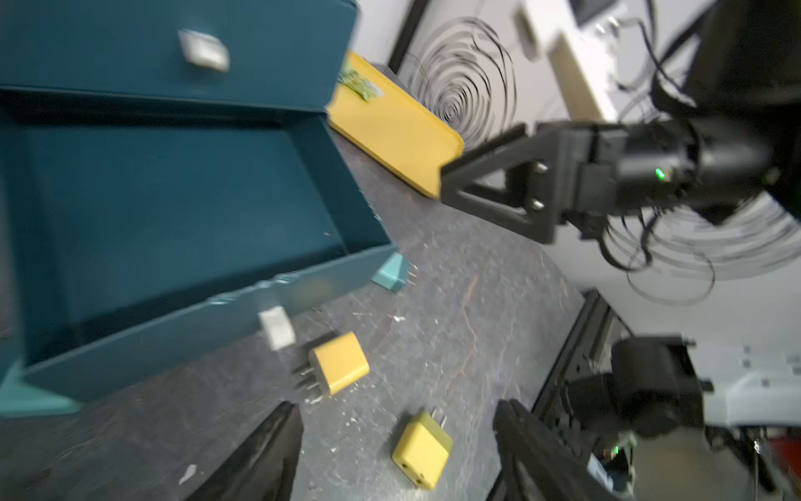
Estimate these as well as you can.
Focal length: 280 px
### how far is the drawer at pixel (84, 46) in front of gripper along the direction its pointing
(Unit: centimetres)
Approx. 9.6 centimetres

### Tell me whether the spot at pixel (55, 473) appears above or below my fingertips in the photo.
Below

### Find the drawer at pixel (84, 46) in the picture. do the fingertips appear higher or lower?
Lower

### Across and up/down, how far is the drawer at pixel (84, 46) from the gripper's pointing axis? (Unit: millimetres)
Left by 146 millimetres; up by 110 millimetres

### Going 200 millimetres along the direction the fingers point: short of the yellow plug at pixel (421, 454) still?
No

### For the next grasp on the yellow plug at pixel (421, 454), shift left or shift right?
Right

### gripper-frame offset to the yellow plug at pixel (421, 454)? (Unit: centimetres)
Right by 2.1 centimetres; down by 17.5 centimetres; forward by 8.5 centimetres

